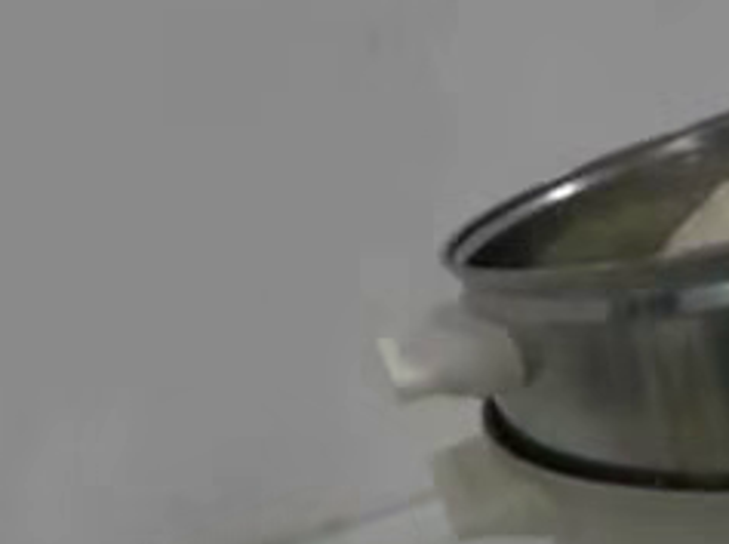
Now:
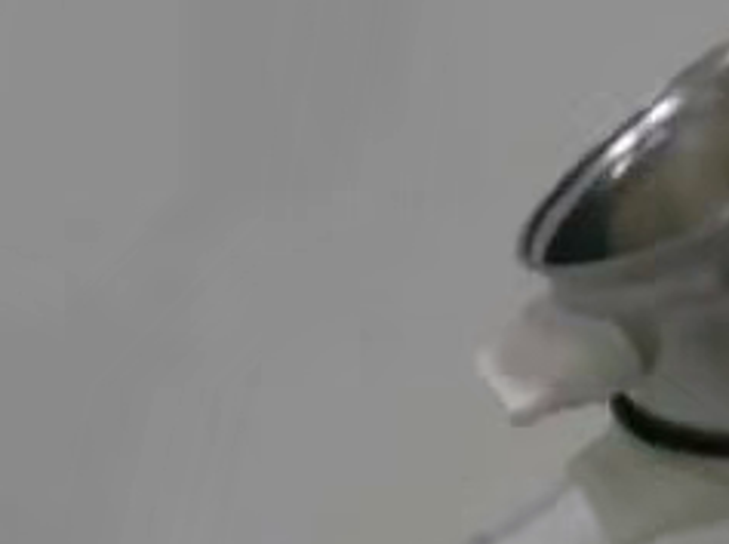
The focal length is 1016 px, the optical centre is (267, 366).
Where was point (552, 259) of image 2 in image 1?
[474, 262]
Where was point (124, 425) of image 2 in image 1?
[27, 320]
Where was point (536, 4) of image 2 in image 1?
[524, 50]
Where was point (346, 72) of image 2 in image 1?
[334, 54]
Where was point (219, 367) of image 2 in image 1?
[134, 292]
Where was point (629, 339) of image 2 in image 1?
[518, 350]
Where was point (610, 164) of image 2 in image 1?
[547, 204]
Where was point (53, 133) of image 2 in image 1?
[43, 20]
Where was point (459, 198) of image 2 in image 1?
[402, 204]
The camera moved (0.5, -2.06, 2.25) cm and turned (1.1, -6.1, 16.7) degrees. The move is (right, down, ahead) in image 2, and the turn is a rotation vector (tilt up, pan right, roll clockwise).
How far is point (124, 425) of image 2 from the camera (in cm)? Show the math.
Same point in image 1: (27, 320)
Lens distortion: small
Corrected for the turn = (27, 320) rotated by (-1.1, 6.1, -16.7) degrees = (137, 394)
Parallax in y = 394 − 425 = -31 px
Pixels from centre = 394 − 366 = 28 px
Depth = (focal length × move down − pixels from centre × move ahead) / parallax = (1016 × (-2.06) − 28 × 2.25) / (-31) = (-2092.96 − 63) / (-31) = -2155.96 / (-31) = 69.5 cm
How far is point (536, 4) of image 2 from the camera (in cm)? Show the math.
Same point in image 1: (524, 50)
Lens distortion: small
Corrected for the turn = (524, 50) rotated by (-1.1, 6.1, -16.7) degrees = (536, -15)
Parallax in y = -15 − 4 = -19 px
Pixels from centre = -15 − 366 = -381 px
Depth = (focal length × move down − pixels from centre × move ahead) / parallax = (1016 × (-2.06) − (-381) × 2.25) / (-19) = (-2092.96 − (-857.25)) / (-19) = -1235.71 / (-19) = 65.0 cm
